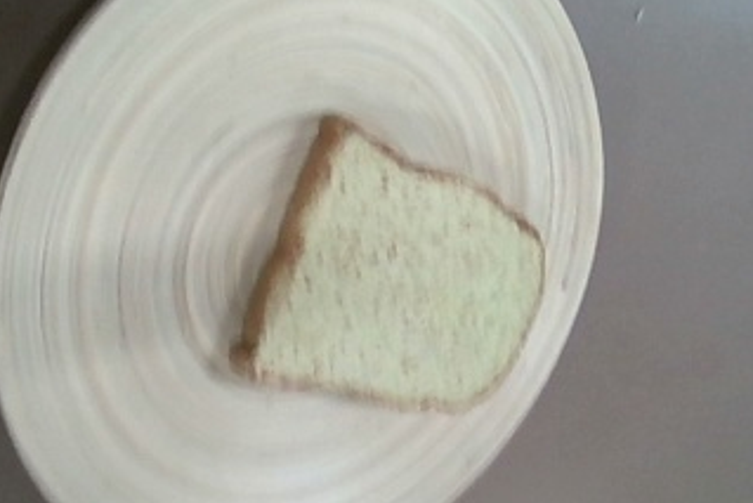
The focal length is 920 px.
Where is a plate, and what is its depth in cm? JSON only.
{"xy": [371, 1], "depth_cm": 36.5}
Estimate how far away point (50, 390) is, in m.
0.347
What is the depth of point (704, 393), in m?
0.670
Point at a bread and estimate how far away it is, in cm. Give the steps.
Pixel: (397, 289)
Opposite edges: (356, 395), (444, 176)
Apparent span = sqrt((444 - 356)^2 + (395 - 176)^2) = 236 px
Actual span ≈ 10.7 cm
Distance = focal length * actual span / apparent span = 920 * 10.7 / 236 = 41.7 cm
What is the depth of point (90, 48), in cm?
30.0
